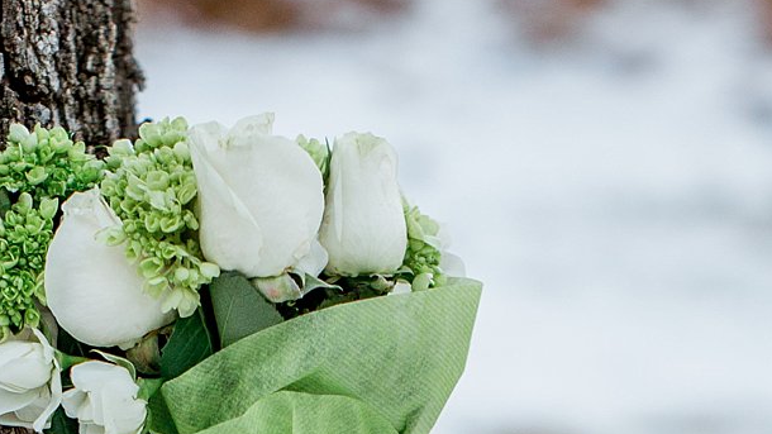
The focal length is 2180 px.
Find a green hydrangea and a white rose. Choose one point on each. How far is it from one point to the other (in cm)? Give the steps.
Green hydrangea: at (18, 220), depth ≈ 73.3 cm
White rose: at (255, 198), depth ≈ 71.8 cm
Gap across the image ≈ 8.0 cm
Depth gap = 73.3 - 71.8 = 1.5 cm
Straight-line distance = √(gap across the image² + depth gap²) = √(8.0² + 1.5²) = 8.1 cm
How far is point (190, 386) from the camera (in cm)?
74.0
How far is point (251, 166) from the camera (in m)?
0.716
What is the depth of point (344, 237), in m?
0.743
